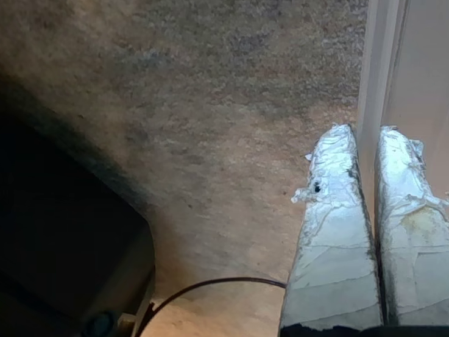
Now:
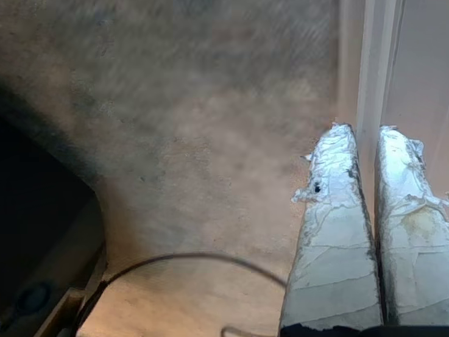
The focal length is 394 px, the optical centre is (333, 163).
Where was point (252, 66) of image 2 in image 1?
[297, 99]
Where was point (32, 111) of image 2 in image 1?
[90, 146]
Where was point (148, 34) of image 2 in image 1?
[199, 72]
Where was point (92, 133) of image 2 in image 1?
[144, 165]
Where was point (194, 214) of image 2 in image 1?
[239, 239]
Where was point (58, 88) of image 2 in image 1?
[114, 124]
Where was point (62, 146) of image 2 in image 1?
[116, 177]
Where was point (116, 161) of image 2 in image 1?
[166, 190]
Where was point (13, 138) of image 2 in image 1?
[74, 172]
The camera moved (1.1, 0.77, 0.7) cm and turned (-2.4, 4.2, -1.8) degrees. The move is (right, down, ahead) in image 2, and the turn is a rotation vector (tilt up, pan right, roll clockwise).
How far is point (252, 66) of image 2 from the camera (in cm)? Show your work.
In image 1: (297, 99)
Lens distortion: small
With the camera's turn undone = (297, 99) rotated by (2.4, -4.2, 1.8) degrees = (270, 80)
Shift in x = 270 - 252 = 18 px
Pixels from centre = 270 - 333 = -63 px
Depth = (focal length * move right - pixels from centre * move ahead) / shift = (394 * 1.1 - (-63) * 0.7) / 18 = (433.4 - (-44.1)) / 18 = 477.5 / 18 = 26.5 cm
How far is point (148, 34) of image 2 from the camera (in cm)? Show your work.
In image 1: (199, 72)
Lens distortion: small
With the camera's turn undone = (199, 72) rotated by (2.4, -4.2, 1.8) degrees = (168, 47)
Shift in x = 168 - 148 = 20 px
Pixels from centre = 168 - 333 = -165 px
Depth = (focal length * move right - pixels from centre * move ahead) / shift = (394 * 1.1 - (-165) * 0.7) / 20 = (433.4 - (-115.5)) / 20 = 548.9 / 20 = 27.4 cm
